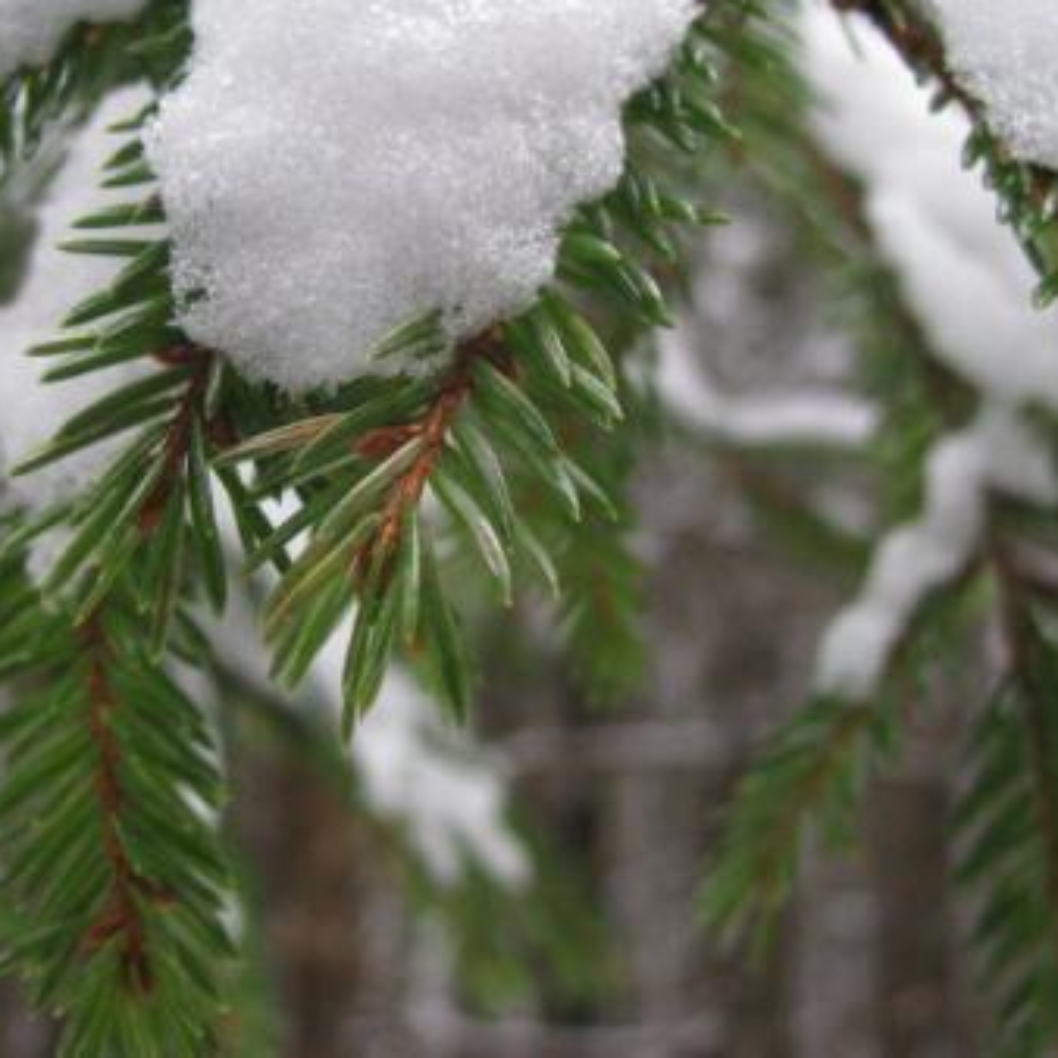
Depth reading at the evergreen branch at (101,821)? Round it. -> About 24 cm from the camera.
Estimate depth: the spruce branch at (812,787). Round it. -> Approximately 36 cm.
Checking: how far is the small branch at (111,834) from my camera right now? Round it. -> About 24 cm.
